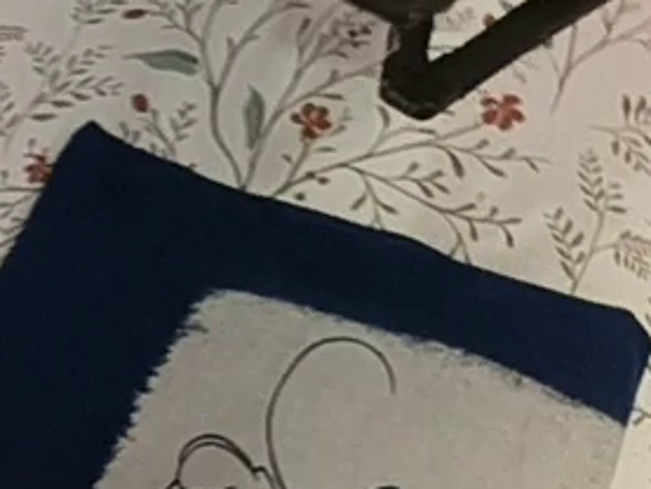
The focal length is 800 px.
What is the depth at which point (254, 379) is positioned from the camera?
241 mm

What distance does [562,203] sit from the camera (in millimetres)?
291

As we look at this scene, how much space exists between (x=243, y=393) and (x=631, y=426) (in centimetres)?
12.9

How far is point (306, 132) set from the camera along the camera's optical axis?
11.93 inches

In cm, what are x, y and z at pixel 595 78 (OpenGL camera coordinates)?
(11.4, 6.9, -32.0)

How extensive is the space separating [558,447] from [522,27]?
0.13 m

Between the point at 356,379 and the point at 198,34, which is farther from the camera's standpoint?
the point at 198,34

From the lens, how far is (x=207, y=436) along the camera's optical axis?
23.3 centimetres

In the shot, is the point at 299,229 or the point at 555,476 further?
the point at 299,229

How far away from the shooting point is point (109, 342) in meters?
0.25

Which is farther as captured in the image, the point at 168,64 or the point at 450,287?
the point at 168,64

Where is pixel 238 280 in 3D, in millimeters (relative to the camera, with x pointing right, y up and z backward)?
(-28, -12, -261)

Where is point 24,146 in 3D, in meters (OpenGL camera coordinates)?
(-0.118, 0.038, -0.298)

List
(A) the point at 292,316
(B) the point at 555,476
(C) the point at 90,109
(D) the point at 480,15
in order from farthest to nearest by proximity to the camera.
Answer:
(D) the point at 480,15 → (C) the point at 90,109 → (A) the point at 292,316 → (B) the point at 555,476

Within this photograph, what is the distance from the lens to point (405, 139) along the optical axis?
0.30 metres

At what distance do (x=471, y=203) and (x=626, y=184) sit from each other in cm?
6.4

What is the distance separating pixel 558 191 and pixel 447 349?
0.09 m

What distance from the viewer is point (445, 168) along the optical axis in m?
0.30

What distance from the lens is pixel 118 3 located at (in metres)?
0.33

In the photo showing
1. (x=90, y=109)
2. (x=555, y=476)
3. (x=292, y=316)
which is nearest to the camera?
(x=555, y=476)

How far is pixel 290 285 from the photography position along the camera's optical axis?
26.0 centimetres

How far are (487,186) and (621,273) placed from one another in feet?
0.19

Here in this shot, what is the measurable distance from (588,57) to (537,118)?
0.145ft
